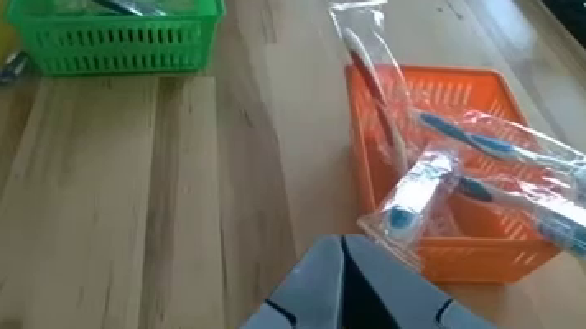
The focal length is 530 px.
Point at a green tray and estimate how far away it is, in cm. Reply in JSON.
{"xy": [83, 40], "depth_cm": 38.7}
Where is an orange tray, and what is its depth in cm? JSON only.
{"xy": [501, 250], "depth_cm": 27.6}
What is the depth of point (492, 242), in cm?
26.7
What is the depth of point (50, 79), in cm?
41.2
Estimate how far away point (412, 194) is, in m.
0.261
